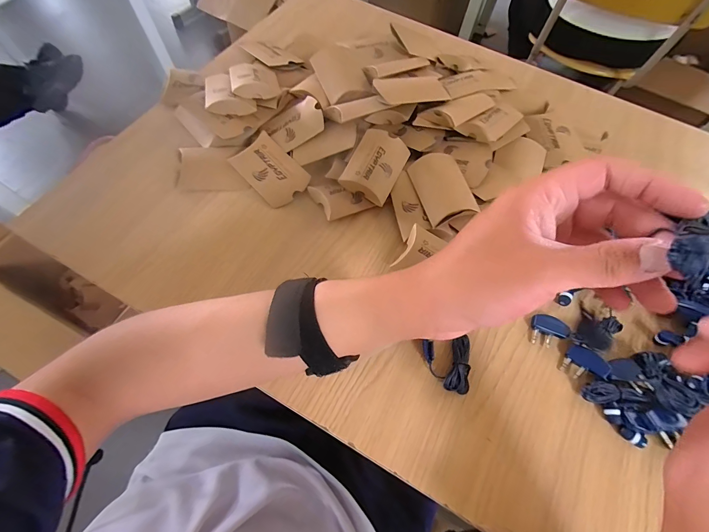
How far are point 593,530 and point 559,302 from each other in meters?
0.19

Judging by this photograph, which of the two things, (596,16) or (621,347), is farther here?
(596,16)

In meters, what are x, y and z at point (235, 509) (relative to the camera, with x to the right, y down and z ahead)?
(-0.131, 0.269, 0.359)

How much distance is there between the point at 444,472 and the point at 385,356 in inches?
4.14

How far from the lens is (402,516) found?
0.38 meters

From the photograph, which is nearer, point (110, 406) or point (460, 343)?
point (110, 406)

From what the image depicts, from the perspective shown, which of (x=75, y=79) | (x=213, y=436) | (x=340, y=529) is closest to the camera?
(x=340, y=529)

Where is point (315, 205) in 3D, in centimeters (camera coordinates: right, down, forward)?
(-4.6, -7.0, 37.7)

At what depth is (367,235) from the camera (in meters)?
0.37

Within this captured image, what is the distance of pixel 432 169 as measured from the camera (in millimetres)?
374

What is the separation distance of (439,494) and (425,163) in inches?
12.81

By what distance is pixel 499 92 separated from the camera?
452mm

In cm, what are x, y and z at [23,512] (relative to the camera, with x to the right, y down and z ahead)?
(-17.4, 13.0, 17.2)

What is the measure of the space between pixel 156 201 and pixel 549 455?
47.5cm

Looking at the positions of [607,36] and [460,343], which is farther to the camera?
[607,36]

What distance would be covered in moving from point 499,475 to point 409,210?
0.26m

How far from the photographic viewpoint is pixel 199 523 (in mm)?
342

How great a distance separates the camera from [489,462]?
0.911 feet

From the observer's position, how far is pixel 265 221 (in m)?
0.37

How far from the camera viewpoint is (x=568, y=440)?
0.954 ft

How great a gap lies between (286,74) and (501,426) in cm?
49.1

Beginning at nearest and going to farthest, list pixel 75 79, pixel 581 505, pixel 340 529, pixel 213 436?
pixel 581 505, pixel 340 529, pixel 213 436, pixel 75 79

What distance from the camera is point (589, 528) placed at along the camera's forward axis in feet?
0.86
